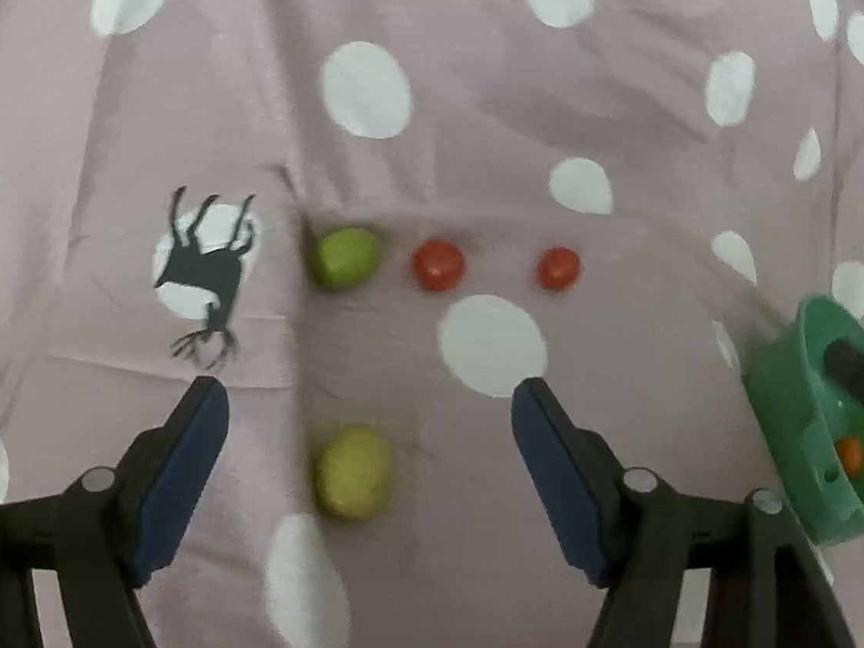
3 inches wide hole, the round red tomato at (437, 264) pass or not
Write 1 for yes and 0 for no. 1
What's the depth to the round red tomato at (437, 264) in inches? ~10.9 inches
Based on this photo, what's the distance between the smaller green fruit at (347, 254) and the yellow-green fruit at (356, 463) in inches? ~4.7 inches
